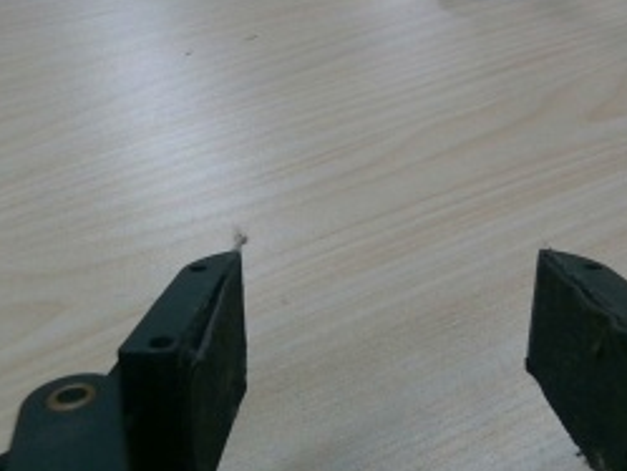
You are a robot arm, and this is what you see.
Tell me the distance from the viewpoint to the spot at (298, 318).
I'd say 0.153 m.
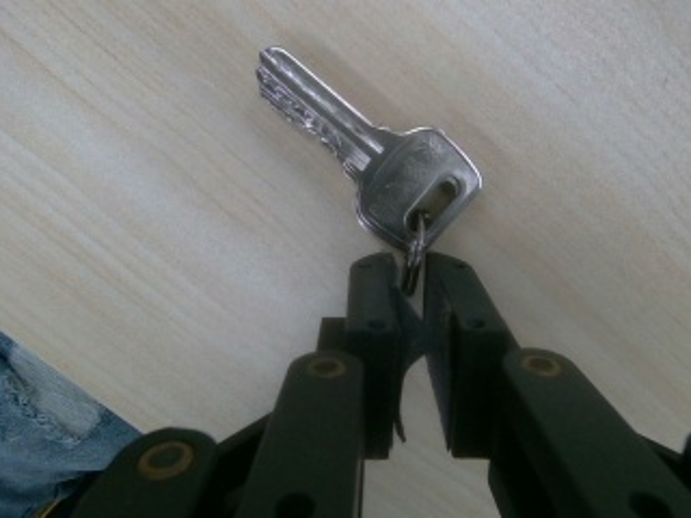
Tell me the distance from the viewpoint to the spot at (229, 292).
I'd say 0.125 m.
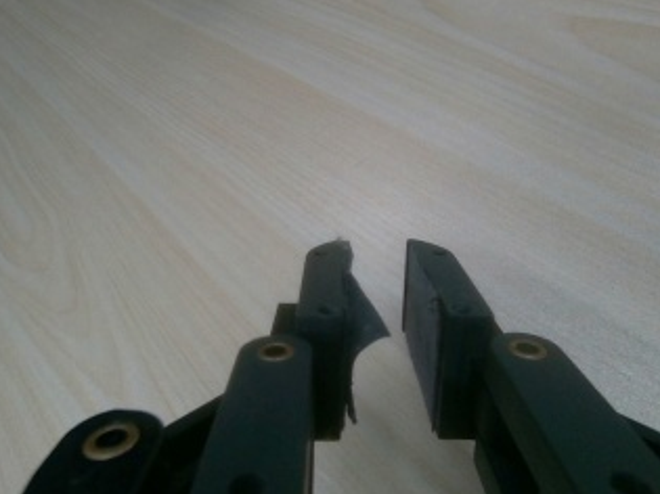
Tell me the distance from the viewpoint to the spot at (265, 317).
I'd say 0.142 m.
